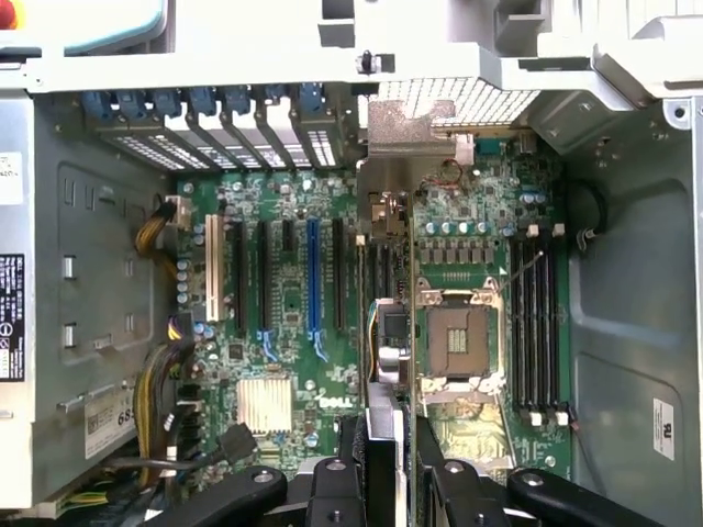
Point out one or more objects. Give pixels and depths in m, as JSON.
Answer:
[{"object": "motherboard", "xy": [276, 331], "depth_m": 0.360}, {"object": "bare CPU socket", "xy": [456, 342], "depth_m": 0.352}]

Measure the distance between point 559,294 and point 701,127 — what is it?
173 mm

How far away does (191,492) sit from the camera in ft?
1.17

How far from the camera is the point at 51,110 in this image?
22.9 centimetres

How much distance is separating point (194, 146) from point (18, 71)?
0.10m

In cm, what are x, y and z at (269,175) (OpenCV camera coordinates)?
(-6.8, -7.9, 36.3)

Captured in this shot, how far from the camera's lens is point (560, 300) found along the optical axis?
351 millimetres

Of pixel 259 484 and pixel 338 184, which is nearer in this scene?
pixel 259 484

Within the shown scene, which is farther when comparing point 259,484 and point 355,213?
point 355,213

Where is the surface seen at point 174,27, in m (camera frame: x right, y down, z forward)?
(-0.158, -0.215, 0.383)

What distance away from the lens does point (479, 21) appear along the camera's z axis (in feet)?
1.22

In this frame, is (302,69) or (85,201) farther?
(85,201)

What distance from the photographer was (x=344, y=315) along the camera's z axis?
1.167 ft

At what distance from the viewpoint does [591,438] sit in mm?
319

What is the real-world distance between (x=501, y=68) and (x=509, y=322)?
0.671 feet

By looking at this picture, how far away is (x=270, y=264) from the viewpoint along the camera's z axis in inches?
14.19

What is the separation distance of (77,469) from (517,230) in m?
0.35

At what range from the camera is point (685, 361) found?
8.44 inches
